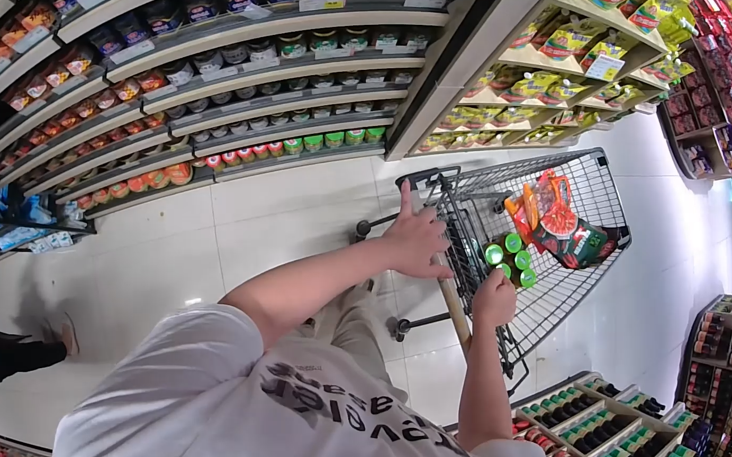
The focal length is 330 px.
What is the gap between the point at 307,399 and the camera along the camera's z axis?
0.245m

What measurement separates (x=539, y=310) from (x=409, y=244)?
57.4cm

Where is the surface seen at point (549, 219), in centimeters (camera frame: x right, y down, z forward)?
(64.5, -4.9, 102.1)

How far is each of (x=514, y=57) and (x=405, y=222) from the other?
56.5cm

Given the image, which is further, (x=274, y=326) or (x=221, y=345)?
(x=274, y=326)

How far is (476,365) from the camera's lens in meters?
0.515

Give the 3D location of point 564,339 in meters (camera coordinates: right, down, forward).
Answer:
(1.186, 0.616, 1.580)

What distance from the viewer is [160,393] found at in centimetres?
15.5

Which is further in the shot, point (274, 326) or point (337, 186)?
point (337, 186)

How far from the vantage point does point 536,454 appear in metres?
0.325

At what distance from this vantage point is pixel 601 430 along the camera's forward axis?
986mm

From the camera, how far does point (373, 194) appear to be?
1.554m

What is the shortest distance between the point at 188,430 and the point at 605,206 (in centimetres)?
125.7

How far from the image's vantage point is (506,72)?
87.8cm

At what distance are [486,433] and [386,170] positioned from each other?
4.306 ft

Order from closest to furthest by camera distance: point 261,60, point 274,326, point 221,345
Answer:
point 221,345 → point 274,326 → point 261,60

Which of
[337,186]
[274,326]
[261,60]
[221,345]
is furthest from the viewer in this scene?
[337,186]

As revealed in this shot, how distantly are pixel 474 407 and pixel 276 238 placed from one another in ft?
3.877

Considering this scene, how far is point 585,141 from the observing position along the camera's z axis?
1.490 meters

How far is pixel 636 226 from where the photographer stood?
4.732 feet

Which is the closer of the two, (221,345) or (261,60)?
(221,345)

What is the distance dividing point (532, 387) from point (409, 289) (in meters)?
0.946

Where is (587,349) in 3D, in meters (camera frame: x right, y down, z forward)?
(1.366, 0.681, 1.543)
